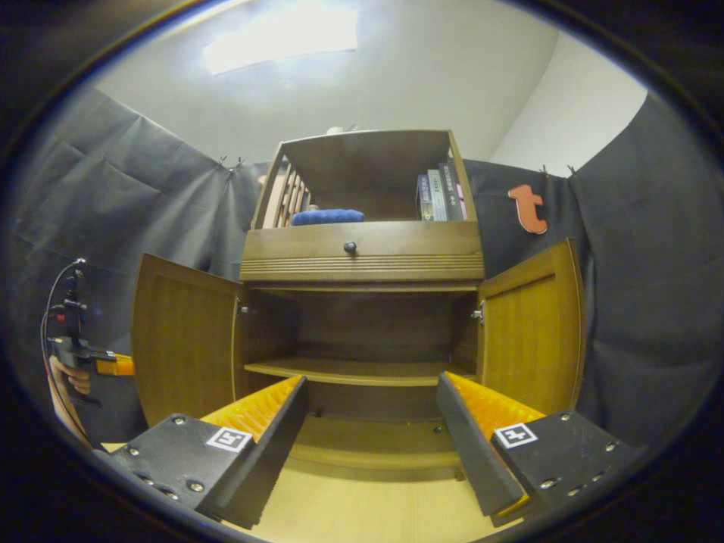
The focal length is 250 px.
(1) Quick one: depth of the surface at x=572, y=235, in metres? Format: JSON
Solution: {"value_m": 0.838}
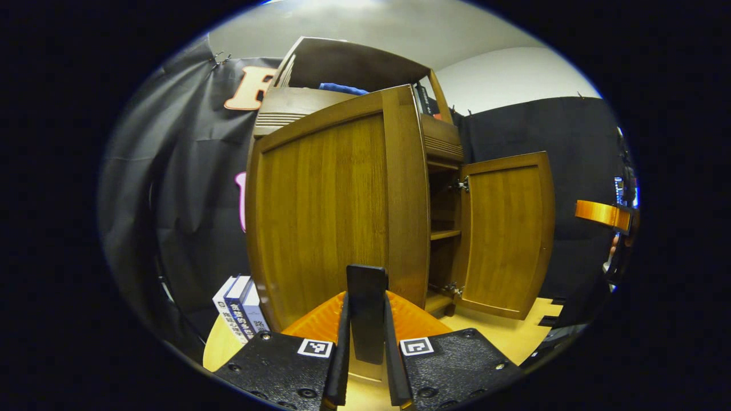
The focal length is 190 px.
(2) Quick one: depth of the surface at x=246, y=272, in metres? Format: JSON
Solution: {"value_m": 0.538}
